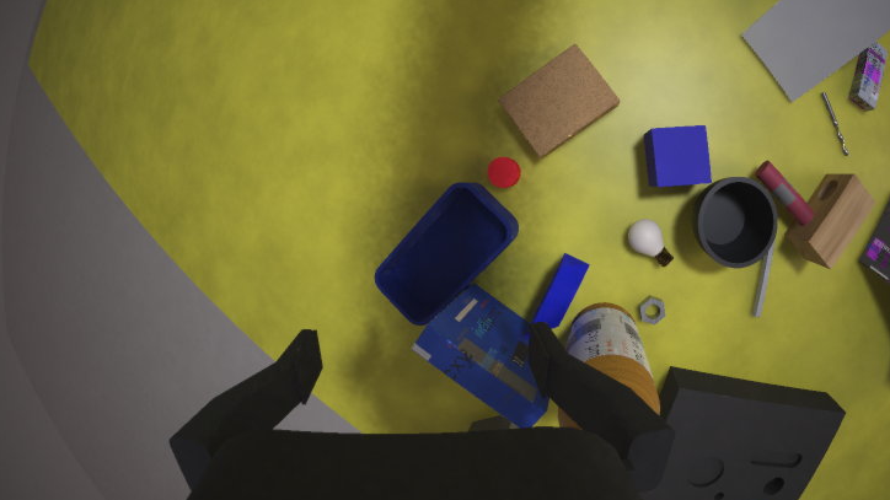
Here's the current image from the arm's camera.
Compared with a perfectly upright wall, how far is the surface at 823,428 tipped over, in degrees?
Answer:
90°
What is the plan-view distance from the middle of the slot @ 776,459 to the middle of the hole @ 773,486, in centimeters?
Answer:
3.2 cm
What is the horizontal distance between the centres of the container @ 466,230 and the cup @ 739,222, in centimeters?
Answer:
21.9 cm
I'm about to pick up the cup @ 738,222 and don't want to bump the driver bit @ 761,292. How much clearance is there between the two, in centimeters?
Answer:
1.8 cm
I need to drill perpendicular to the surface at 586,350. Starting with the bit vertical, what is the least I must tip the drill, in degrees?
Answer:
90°
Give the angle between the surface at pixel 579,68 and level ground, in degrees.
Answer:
0°
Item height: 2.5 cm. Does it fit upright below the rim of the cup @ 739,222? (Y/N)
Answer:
Y
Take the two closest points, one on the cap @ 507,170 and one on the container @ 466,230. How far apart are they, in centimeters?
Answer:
0.9 cm
